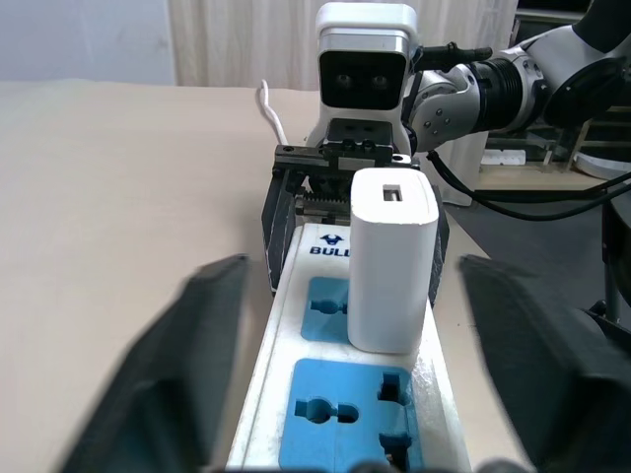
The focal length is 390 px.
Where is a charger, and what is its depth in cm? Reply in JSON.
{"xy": [391, 260], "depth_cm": 10.4}
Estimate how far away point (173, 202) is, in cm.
28.1
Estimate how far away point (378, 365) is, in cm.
11.4
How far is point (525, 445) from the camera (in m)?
0.07
